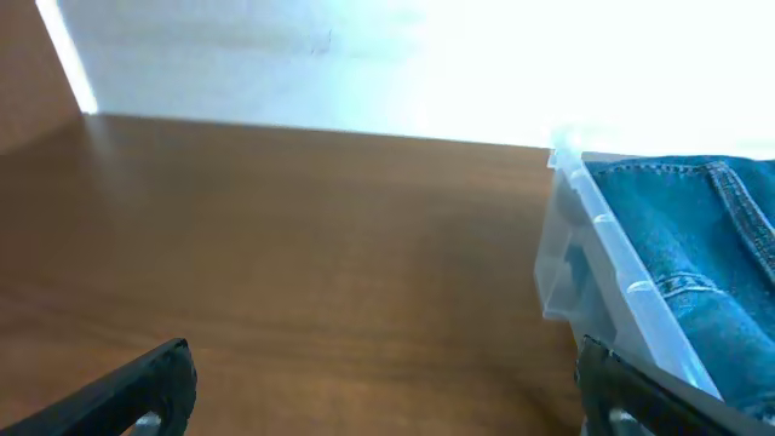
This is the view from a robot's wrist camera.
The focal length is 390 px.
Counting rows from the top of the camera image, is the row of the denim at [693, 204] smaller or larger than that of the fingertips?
smaller
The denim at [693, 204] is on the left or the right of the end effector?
right
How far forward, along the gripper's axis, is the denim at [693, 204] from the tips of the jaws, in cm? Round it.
around 15cm
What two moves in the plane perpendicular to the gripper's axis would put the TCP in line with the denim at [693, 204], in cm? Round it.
right: 19cm / down: 3cm
